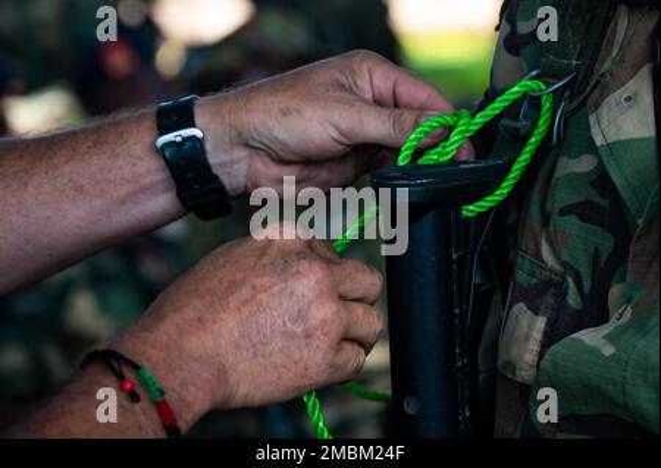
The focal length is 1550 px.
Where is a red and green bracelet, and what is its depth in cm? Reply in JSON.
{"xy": [146, 383], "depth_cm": 74.9}
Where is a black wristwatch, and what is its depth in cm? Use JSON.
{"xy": [190, 160], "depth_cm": 89.4}
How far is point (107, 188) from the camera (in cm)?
91.3
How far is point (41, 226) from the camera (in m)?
0.92
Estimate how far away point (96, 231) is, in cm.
92.0
